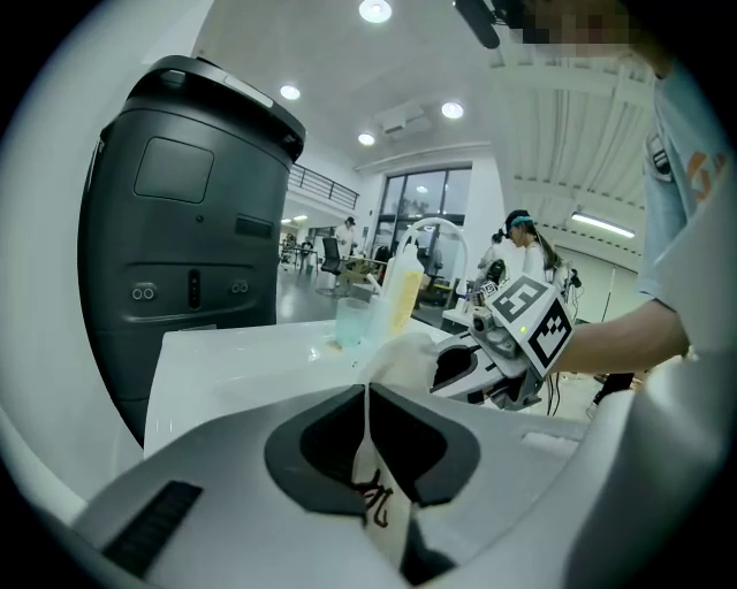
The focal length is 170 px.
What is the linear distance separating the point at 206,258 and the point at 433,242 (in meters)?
5.235

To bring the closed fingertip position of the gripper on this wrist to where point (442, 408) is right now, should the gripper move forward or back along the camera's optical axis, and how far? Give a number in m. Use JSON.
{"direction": "back", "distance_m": 0.041}

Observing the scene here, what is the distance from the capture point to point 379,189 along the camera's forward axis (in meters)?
5.553

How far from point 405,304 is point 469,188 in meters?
5.404

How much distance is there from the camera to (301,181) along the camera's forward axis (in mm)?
4552

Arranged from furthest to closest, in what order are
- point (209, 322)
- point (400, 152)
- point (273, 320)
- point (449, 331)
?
point (400, 152), point (449, 331), point (273, 320), point (209, 322)

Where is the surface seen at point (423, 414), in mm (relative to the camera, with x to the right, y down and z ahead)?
(24, 52, 66)

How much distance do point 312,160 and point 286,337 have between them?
6277 millimetres

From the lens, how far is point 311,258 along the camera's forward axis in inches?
190.61

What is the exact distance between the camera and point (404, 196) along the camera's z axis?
526.2 cm

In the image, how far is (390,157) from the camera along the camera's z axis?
4.682 meters

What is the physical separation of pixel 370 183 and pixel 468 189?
3430 mm

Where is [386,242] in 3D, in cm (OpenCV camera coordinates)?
(64.6, -188.0, 572.0)

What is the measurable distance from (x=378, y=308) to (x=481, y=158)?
5666mm

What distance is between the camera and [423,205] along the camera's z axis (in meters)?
4.893

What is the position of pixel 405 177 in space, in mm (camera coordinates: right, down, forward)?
(1314, -4085, 5167)

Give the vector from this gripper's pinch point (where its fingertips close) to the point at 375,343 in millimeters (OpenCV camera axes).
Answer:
(15, 66, 332)

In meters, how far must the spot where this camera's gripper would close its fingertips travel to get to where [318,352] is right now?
0.253

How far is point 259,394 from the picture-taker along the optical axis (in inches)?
7.87

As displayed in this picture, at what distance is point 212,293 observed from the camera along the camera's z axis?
13.24 inches

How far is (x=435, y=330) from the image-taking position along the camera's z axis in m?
0.592

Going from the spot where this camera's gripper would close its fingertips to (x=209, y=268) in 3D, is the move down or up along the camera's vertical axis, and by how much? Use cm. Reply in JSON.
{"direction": "up", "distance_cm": 12.0}

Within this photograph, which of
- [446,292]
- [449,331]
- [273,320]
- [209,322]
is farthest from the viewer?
[446,292]

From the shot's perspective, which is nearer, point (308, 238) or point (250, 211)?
point (250, 211)

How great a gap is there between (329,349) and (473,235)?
4.783 m

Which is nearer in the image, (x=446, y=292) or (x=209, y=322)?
(x=209, y=322)

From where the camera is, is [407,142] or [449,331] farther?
[407,142]
